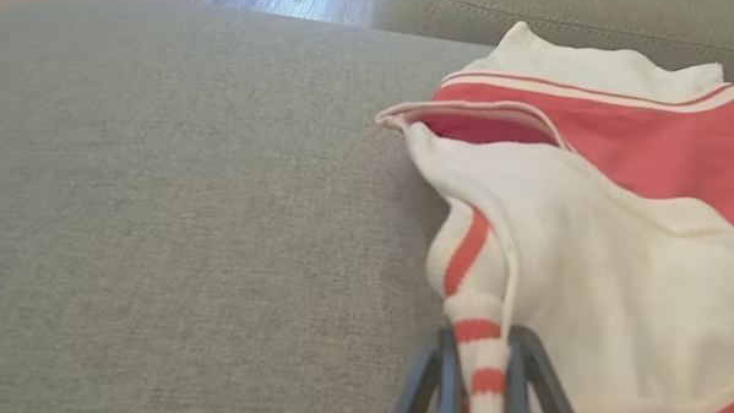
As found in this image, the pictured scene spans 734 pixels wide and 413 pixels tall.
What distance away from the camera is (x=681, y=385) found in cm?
13.6

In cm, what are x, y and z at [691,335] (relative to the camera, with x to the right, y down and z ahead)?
(8.6, 3.3, 14.5)

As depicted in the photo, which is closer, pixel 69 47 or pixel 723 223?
pixel 723 223

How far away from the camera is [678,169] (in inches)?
9.12

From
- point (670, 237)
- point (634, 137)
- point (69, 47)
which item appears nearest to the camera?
point (670, 237)

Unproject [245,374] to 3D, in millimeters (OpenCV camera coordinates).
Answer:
(-32, 44, 162)

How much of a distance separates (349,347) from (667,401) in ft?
0.281

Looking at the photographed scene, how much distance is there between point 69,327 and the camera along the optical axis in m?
0.175

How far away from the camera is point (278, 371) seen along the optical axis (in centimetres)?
16.2

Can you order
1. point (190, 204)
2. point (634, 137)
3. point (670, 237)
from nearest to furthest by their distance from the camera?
point (670, 237) < point (190, 204) < point (634, 137)

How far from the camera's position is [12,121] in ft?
0.853

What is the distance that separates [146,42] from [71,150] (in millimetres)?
101

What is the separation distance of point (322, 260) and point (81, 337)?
0.069 metres

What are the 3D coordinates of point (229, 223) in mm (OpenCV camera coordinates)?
(-44, 6, 208)

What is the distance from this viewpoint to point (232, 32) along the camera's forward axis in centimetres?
34.2

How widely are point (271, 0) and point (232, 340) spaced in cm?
124.9

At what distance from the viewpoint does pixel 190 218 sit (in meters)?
0.210

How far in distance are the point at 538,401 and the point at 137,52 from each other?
0.284 m

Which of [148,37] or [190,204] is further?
[148,37]

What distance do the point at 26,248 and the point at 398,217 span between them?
0.114 m

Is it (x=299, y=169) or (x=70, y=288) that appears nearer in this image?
(x=70, y=288)

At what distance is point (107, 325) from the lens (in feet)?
0.575

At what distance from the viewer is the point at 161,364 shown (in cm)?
16.5
